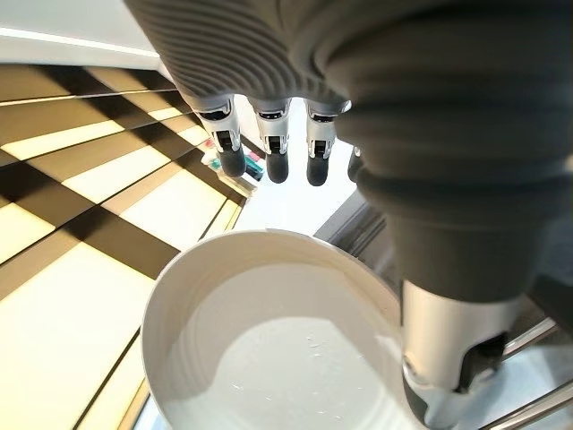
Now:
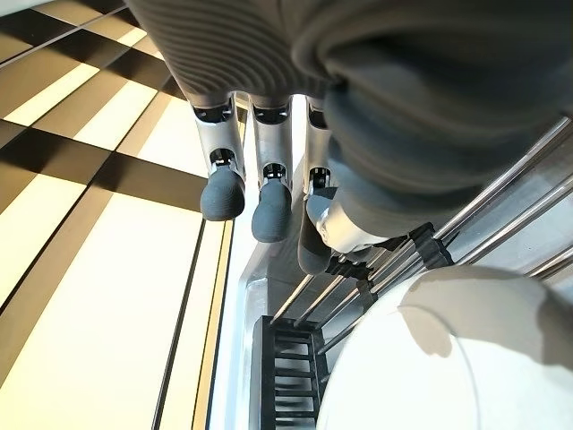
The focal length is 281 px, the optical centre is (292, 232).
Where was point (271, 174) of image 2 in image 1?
moved
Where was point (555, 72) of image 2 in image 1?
on the gripper
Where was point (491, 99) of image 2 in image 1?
on the gripper
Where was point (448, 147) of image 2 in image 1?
on the gripper
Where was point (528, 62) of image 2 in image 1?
on the gripper
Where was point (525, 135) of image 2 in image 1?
on the gripper
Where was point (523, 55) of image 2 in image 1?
on the gripper
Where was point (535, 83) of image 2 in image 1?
on the gripper
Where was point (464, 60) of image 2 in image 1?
on the gripper
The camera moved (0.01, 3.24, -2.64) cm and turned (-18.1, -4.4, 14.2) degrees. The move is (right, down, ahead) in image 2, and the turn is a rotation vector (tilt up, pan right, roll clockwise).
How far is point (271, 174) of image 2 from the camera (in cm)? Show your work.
Match in image 1: it moved, so can't triangulate
Depth ≈ 15.1 cm
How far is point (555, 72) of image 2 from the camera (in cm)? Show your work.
Match in image 1: it moves with the camera, so can't triangulate
Depth ≈ 4.5 cm
